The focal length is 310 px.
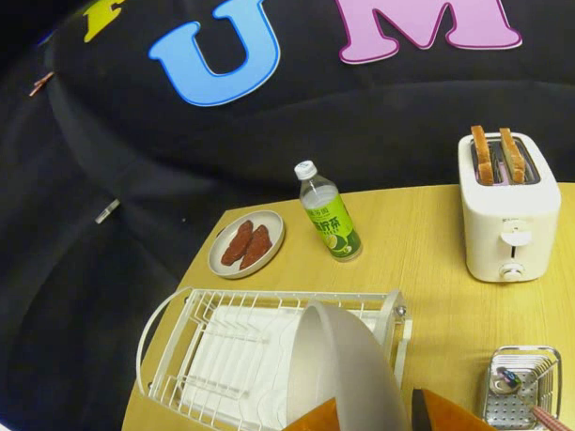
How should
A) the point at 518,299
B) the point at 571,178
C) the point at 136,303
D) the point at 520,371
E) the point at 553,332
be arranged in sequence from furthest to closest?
the point at 136,303
the point at 571,178
the point at 518,299
the point at 553,332
the point at 520,371

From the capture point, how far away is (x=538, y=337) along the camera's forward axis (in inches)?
10.32

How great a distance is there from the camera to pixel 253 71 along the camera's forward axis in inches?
22.96

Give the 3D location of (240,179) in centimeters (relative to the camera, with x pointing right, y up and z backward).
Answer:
(-12.9, 11.1, -82.5)

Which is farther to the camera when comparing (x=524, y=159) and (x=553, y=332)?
(x=524, y=159)

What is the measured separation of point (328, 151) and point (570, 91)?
1.800ft

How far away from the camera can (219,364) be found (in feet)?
1.51

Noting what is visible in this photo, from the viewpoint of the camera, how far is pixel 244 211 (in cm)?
84.4

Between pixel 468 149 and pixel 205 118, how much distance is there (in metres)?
0.58

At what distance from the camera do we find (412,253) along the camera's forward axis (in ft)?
1.58

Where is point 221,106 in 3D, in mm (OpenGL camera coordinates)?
(-172, 289, -667)

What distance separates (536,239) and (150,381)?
0.75 m

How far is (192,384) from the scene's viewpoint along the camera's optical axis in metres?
0.45

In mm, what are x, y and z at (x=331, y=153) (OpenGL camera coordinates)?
(90, 162, -687)

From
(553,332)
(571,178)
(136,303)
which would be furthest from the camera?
(136,303)

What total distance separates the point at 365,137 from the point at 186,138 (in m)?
0.45

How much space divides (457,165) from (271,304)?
508mm

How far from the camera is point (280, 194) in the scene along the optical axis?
838mm

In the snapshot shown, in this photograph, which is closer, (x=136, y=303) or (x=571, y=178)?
(x=571, y=178)

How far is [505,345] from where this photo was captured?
0.916 feet

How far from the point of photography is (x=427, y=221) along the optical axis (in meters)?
0.53

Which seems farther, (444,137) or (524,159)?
(444,137)

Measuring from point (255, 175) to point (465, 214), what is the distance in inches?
22.32
